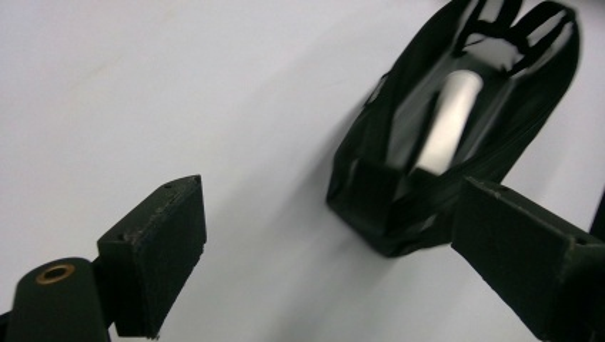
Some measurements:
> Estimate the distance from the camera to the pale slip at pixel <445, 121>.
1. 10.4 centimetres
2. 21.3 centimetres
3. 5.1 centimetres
2
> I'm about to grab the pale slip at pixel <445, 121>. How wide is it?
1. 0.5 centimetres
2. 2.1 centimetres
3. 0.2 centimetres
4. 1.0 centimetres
2
